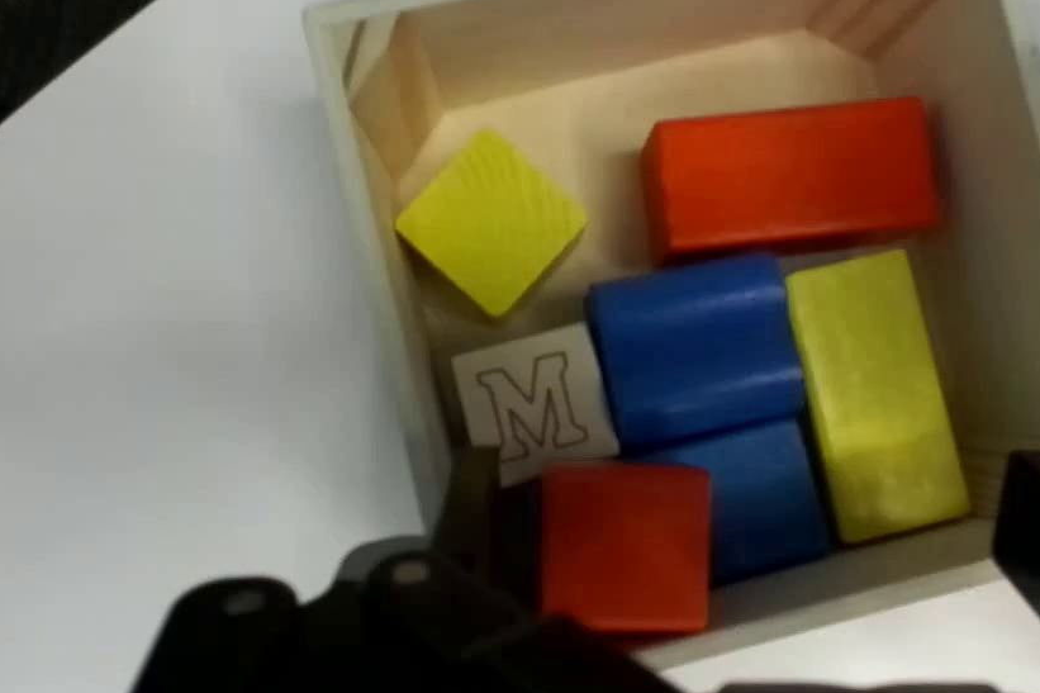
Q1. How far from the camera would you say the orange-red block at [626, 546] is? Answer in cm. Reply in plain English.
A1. From the viewpoint of this photo, the orange-red block at [626, 546] is 16.6 cm away.

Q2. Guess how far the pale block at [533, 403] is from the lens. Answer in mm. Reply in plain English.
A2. The depth of the pale block at [533, 403] is 197 mm.

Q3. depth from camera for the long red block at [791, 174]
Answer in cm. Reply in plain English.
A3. The long red block at [791, 174] has a depth from the camera of 20.1 cm.

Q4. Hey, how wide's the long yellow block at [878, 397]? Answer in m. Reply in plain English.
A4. The real-world width of the long yellow block at [878, 397] is close to 0.029 m.

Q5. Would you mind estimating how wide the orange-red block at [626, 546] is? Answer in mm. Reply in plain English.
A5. Width-wise, the orange-red block at [626, 546] comes in at 30 mm.

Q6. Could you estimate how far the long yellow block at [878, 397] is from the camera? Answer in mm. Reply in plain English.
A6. The z-distance from the camera to the long yellow block at [878, 397] is 201 mm.

